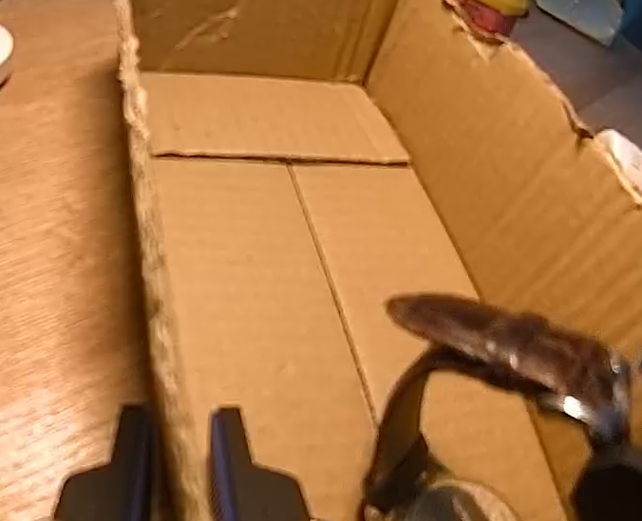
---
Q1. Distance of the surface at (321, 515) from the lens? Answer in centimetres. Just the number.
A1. 12.8

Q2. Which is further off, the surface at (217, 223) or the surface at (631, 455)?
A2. surface at (217, 223)

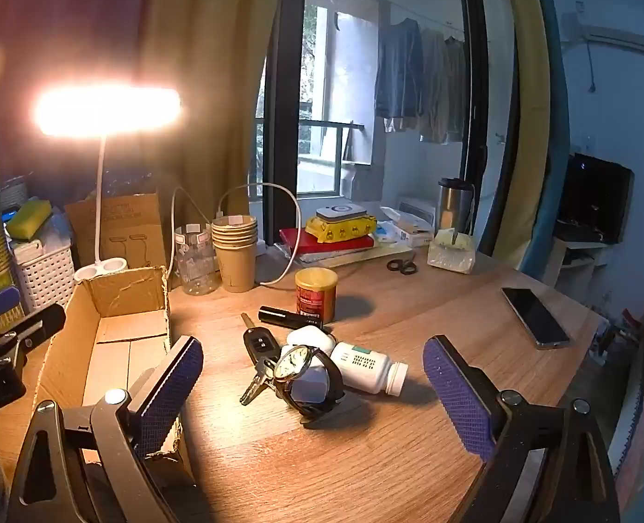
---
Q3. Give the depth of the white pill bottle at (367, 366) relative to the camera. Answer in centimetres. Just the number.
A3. 26.0

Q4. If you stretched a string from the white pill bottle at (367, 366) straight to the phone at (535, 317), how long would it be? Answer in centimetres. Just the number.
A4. 32.3

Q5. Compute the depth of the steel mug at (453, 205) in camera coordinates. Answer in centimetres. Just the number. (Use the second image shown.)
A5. 60.4

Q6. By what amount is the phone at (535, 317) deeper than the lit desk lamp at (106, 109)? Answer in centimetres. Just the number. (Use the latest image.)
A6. 17.2

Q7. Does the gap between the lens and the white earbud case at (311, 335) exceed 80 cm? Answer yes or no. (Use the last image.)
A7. No.

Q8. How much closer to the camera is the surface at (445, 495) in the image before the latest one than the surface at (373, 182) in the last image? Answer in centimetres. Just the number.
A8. 231.5

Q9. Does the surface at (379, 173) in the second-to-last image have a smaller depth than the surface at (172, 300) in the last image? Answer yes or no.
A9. Yes.

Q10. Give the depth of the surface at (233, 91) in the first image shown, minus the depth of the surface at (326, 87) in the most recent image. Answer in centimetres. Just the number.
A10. -217.6

